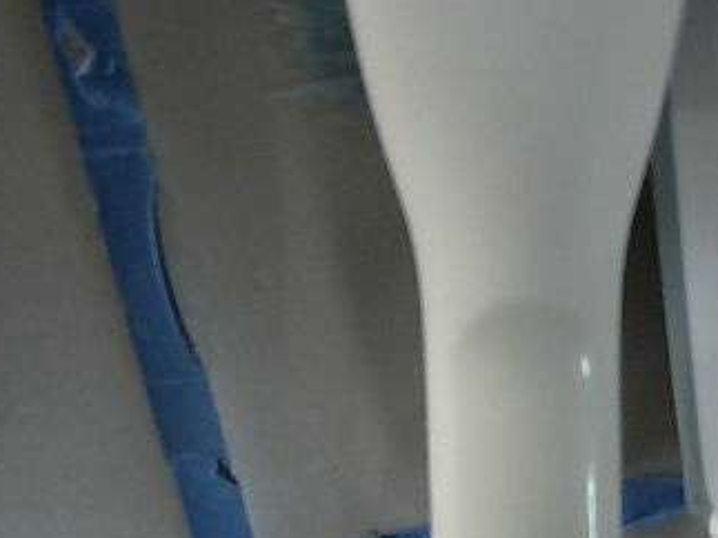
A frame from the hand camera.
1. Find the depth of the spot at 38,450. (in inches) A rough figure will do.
7 inches
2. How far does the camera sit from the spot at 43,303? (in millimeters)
166 millimeters
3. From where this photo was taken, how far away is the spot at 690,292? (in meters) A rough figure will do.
0.17 meters
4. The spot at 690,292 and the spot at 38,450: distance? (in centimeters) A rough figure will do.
11 centimeters
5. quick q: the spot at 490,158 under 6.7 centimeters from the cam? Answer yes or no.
No
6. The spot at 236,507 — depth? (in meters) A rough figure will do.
0.17 meters
